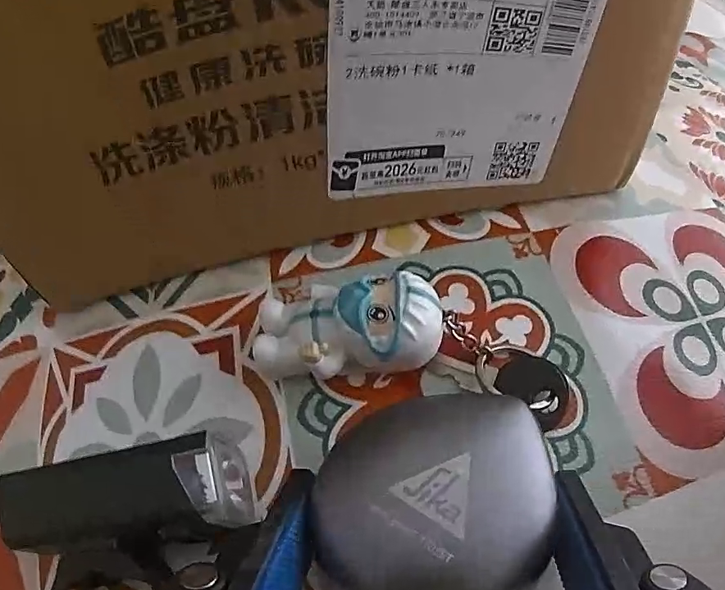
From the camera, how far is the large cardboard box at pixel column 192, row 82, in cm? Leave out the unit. 11.5
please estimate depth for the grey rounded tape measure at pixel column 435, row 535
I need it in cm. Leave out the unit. 8.9
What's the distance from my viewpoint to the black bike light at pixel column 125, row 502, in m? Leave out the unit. 0.100
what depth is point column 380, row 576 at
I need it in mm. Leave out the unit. 86
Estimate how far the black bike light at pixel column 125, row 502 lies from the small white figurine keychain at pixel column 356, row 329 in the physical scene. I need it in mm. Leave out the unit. 71
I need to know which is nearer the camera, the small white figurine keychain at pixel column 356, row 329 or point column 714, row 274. small white figurine keychain at pixel column 356, row 329
